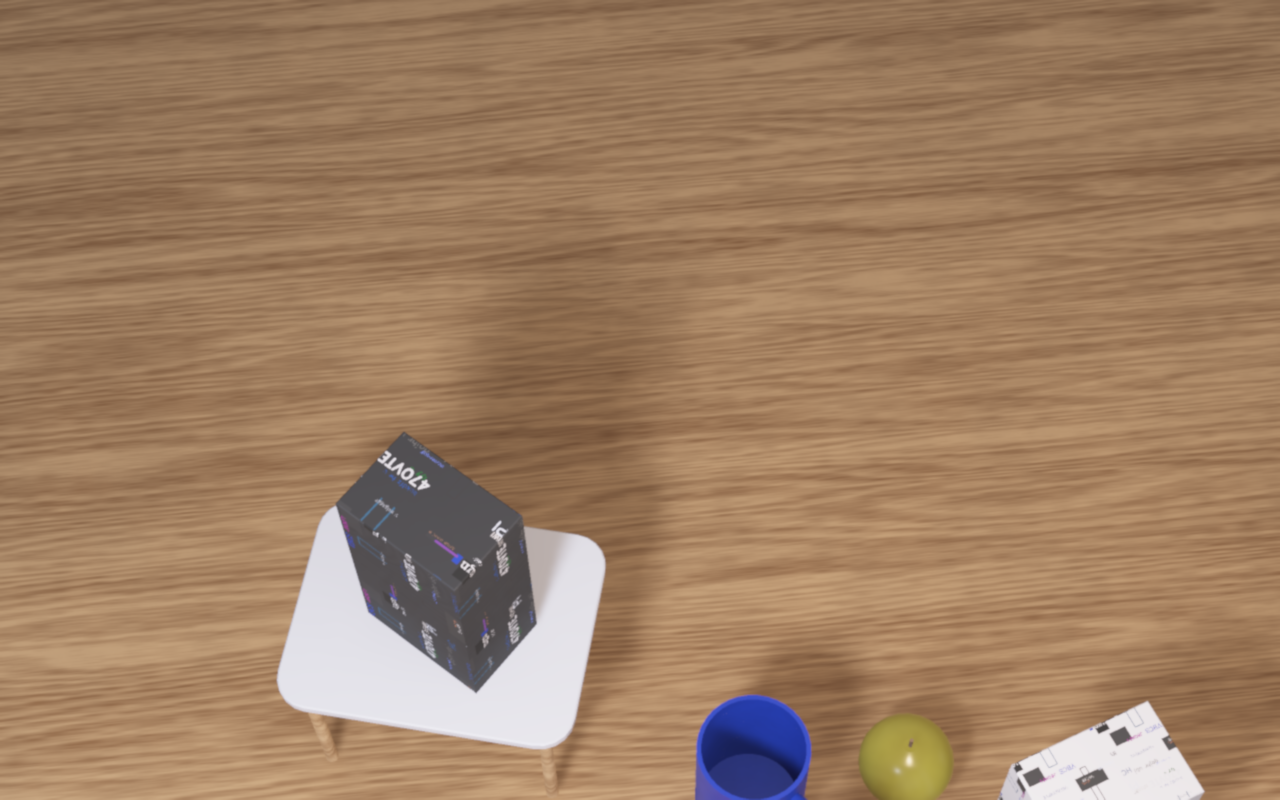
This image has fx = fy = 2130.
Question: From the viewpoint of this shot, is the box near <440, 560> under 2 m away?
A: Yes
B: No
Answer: A: Yes

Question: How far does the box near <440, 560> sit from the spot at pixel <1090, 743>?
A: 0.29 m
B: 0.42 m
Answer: B: 0.42 m

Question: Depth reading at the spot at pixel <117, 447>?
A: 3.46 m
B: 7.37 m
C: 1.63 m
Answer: C: 1.63 m

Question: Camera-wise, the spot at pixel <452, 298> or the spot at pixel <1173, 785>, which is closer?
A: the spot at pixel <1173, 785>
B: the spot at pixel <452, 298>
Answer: A: the spot at pixel <1173, 785>

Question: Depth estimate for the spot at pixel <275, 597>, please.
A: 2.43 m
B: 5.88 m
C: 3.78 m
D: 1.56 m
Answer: D: 1.56 m

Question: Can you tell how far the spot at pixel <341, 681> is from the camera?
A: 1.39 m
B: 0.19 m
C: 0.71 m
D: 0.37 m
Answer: A: 1.39 m

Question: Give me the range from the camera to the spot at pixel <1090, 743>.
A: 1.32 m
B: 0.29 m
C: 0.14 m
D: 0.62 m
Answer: A: 1.32 m

